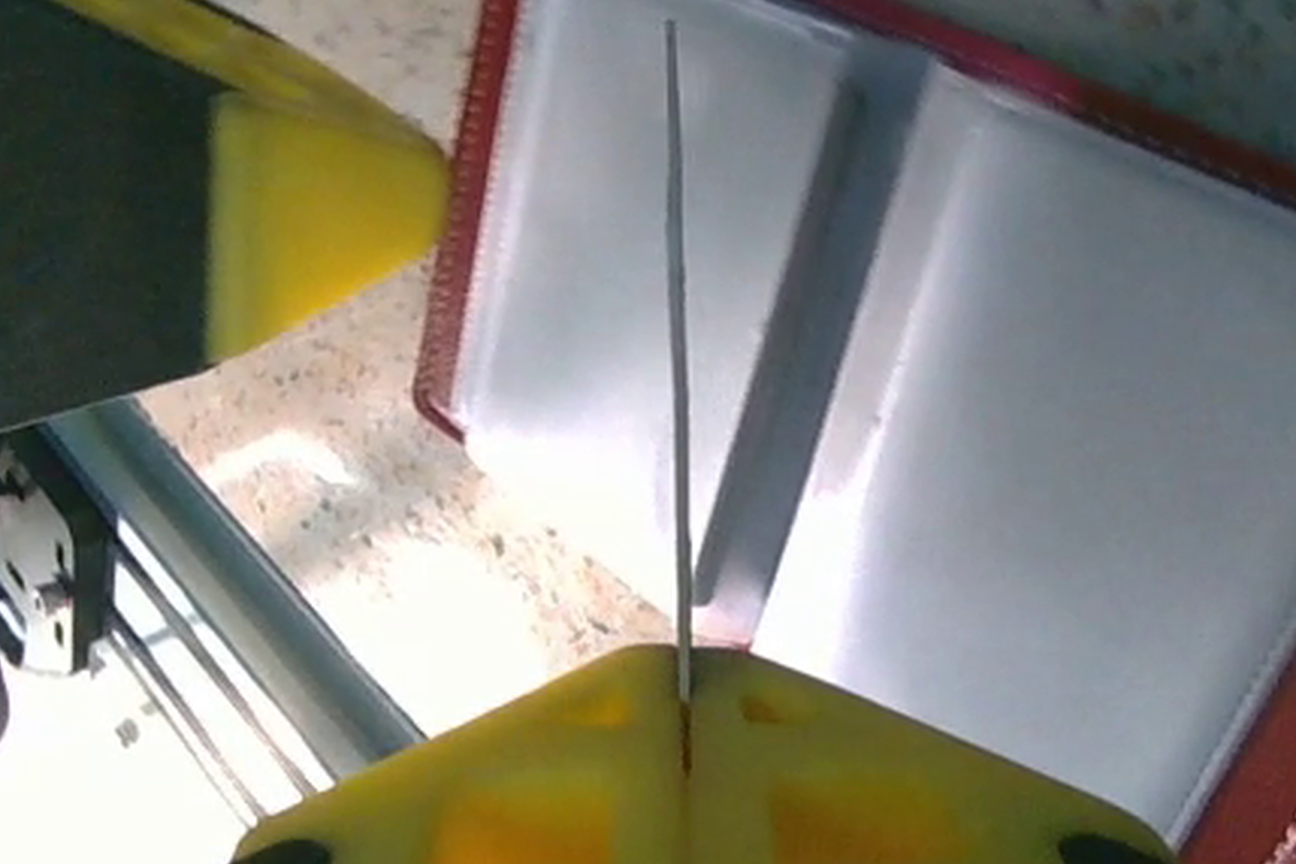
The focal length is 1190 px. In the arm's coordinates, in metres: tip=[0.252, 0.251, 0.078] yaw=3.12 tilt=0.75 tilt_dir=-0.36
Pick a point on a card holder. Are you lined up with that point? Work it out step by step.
Card holder: pixel (1128, 454)
Where the gripper would land if lowered vertically: (1045, 468)
Offset right in the picture ≈ 0.010 m
Offset up in the picture ≈ 0.004 m
Picture right, in the arm's axes = (cos(yaw), sin(yaw)) = (cos(3.12), sin(3.12)) = (-1.000, 0.022)
Picture up, in the arm's axes = (-sin(yaw), cos(yaw)) = (-0.022, -1.000)
Move = offset right × picture right + offset up × picture up = 0.010 × (-1.000, 0.022) + 0.004 × (-0.022, -1.000) = (-0.010, -0.004) m
New position = tip + move = (0.252, 0.251) + (-0.010, -0.004) = (0.242, 0.247) m
Distance to move = √((-0.010)² + (-0.004)²) = 0.011 m
Lined up (within 0.02 m)? 0.011 < 0.02, so yes
